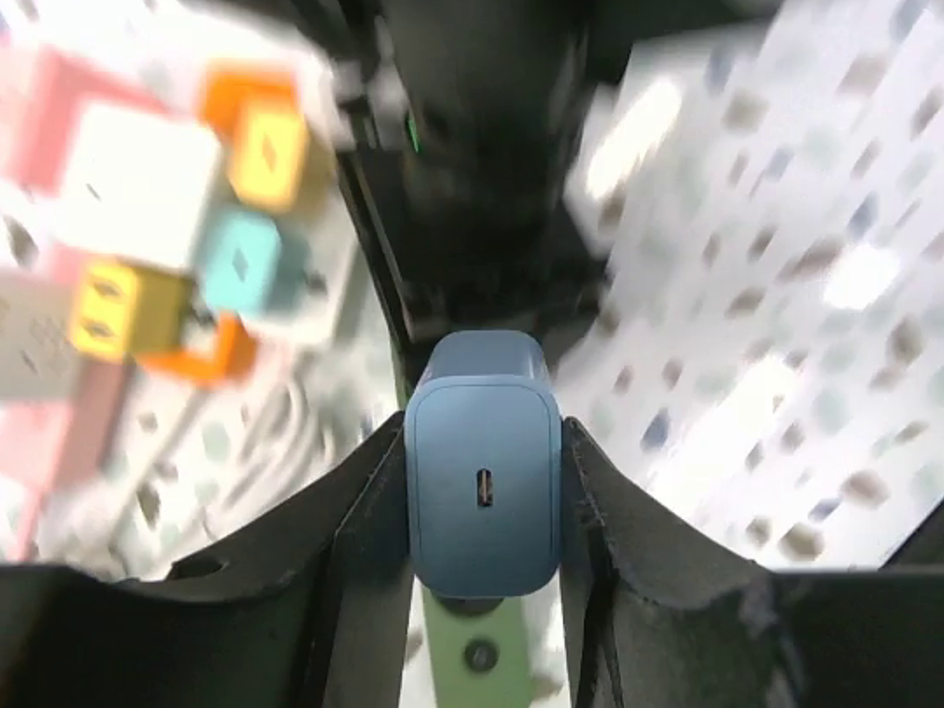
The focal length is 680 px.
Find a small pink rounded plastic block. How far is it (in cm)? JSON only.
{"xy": [18, 95], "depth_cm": 27.6}
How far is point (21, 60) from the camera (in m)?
0.278
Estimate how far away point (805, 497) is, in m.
0.333
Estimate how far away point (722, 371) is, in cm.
33.9
